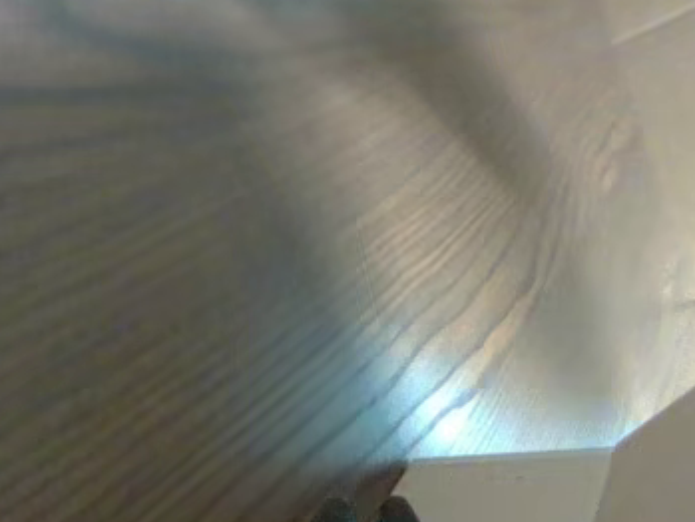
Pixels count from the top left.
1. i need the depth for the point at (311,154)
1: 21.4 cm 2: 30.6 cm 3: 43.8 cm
2: 30.6 cm
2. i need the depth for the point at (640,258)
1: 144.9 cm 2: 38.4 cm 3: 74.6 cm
3: 74.6 cm
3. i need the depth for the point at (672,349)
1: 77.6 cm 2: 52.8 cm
1: 77.6 cm
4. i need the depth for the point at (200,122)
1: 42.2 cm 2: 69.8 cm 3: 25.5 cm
3: 25.5 cm
